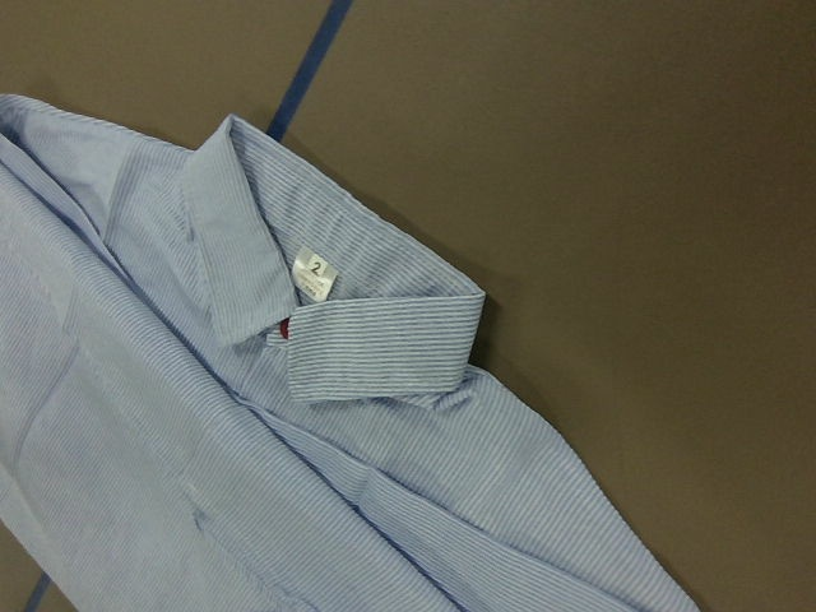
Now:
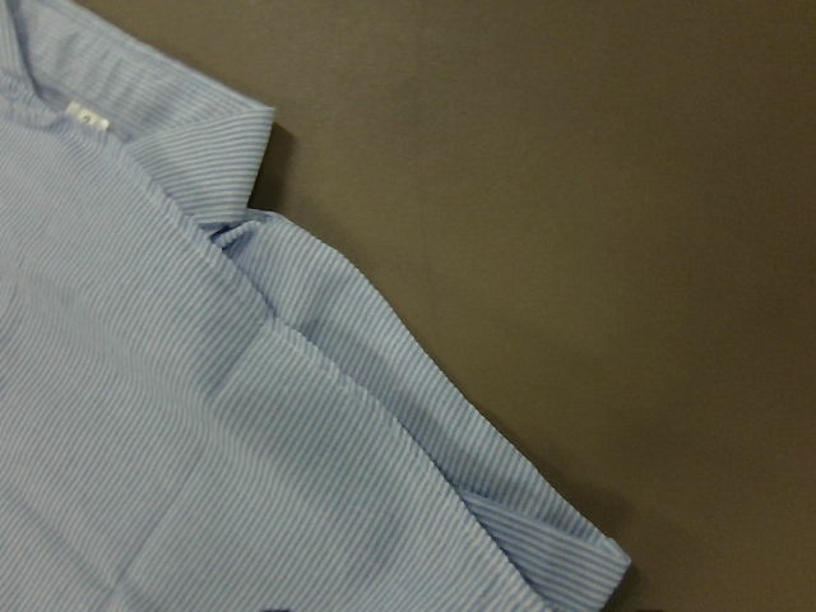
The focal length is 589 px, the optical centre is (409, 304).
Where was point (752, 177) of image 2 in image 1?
out of view
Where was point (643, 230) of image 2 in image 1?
out of view
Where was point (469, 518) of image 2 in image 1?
out of view
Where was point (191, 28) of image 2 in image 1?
[404, 193]
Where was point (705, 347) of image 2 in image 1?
out of view
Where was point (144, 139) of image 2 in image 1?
[371, 300]
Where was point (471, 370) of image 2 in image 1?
[651, 529]
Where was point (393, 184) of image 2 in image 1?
[591, 367]
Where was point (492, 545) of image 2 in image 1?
out of view
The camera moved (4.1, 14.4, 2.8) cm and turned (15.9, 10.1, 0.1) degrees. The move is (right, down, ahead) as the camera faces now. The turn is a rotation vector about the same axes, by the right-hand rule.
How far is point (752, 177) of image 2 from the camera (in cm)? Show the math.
Match in image 1: out of view, so can't triangulate
Estimated depth ≈ 19.2 cm
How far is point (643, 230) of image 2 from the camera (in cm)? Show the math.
Match in image 1: out of view, so can't triangulate
Estimated depth ≈ 19.9 cm
